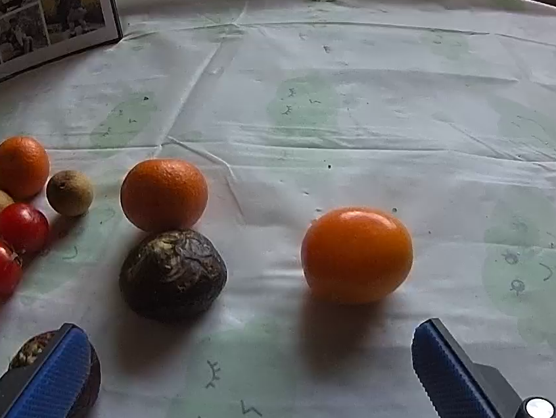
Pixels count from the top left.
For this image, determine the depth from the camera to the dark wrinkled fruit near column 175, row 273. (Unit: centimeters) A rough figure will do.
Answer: 15 cm
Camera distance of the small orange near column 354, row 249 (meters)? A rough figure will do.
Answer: 0.14 m
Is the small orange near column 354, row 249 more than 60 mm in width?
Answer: No
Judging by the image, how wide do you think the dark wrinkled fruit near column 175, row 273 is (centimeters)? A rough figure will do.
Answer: 4 cm
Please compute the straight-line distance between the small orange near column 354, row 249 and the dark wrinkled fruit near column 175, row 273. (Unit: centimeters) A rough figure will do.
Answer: 7 cm
